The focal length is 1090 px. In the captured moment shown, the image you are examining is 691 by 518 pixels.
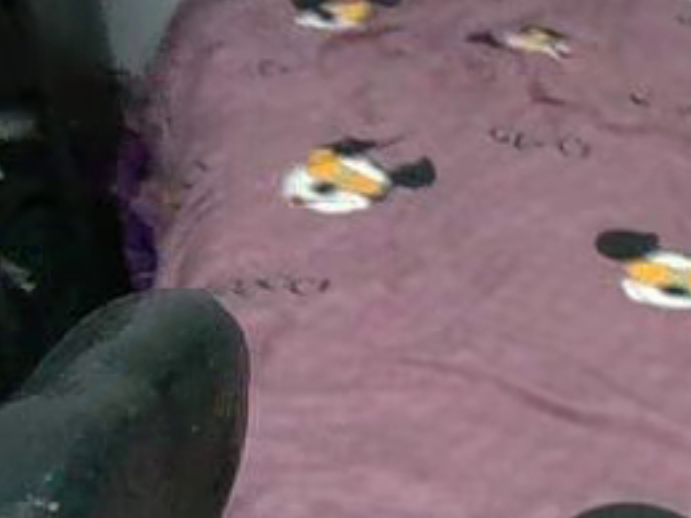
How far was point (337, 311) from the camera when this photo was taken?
2.564 feet

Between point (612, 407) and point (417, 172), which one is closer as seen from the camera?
point (612, 407)

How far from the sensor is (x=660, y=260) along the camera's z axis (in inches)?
31.15

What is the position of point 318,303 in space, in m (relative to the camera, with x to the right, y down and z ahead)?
(-0.017, 0.032, 0.796)

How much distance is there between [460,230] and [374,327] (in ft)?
0.456

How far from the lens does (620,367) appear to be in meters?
0.681

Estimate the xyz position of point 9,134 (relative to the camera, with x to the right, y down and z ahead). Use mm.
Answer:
(-326, -122, 1145)

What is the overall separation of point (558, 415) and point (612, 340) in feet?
0.289

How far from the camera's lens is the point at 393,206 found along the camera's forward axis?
904 mm

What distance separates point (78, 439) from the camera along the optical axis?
0.074 metres

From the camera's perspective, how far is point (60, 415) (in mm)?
77

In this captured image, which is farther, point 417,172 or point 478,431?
point 417,172

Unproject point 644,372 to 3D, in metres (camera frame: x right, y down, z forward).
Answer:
(0.190, 0.072, 0.675)

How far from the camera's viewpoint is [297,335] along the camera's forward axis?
2.507ft

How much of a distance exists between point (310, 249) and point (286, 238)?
1.15 inches

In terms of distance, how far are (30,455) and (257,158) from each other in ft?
3.057

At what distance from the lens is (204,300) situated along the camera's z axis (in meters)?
0.098

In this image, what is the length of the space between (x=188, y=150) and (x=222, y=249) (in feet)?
0.737

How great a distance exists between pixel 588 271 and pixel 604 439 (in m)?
0.193

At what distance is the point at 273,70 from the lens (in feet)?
3.746
